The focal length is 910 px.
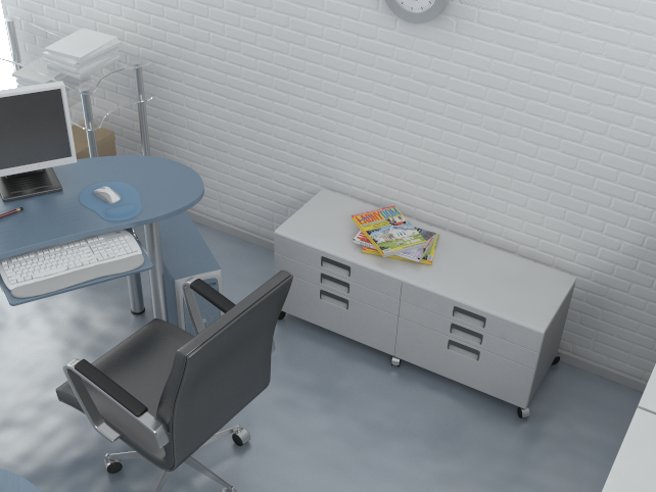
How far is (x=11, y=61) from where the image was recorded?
14.1ft

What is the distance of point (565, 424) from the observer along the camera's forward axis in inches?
145

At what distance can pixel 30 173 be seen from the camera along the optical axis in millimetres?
3652

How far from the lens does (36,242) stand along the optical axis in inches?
131

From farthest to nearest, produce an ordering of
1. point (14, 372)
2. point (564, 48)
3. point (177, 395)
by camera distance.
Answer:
point (14, 372) > point (564, 48) > point (177, 395)

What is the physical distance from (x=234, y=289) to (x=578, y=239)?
164 cm

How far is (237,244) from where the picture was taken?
465 centimetres

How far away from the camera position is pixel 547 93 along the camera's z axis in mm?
3440

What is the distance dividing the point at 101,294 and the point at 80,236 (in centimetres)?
96

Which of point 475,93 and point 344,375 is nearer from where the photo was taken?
point 475,93

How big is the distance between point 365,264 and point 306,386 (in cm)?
58

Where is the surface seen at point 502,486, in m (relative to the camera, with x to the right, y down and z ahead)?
(0.67, 0.93, 3.41)

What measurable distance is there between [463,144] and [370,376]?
1064mm

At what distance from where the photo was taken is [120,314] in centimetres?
417

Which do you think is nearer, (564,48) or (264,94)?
(564,48)

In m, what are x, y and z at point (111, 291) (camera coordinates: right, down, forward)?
(-1.00, 0.21, 4.31)

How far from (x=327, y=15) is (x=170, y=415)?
1833mm

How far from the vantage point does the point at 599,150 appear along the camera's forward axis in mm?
3441

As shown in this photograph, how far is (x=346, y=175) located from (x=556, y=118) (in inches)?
41.8

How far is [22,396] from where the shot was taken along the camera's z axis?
12.3ft

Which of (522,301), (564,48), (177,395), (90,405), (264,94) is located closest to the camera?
(177,395)

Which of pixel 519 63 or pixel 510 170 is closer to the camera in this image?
pixel 519 63

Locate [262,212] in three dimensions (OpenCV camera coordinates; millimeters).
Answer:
(-324, -163, 4560)
